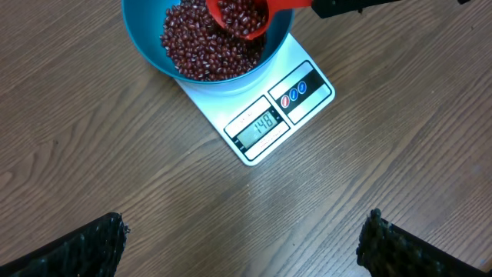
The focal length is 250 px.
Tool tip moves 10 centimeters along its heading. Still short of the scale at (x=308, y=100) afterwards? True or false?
True
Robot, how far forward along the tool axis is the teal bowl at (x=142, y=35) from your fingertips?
20.3 centimeters
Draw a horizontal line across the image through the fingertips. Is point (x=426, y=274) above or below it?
Below
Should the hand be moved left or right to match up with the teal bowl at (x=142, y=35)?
Left
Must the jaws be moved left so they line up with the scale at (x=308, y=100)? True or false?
False
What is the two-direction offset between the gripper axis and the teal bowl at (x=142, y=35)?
10.6 centimeters left and 5.6 centimeters up
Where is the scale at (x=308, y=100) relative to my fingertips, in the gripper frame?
7.9 centimeters right, 2.4 centimeters down and 24.0 centimeters forward
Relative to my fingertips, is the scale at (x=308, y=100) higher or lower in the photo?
Higher
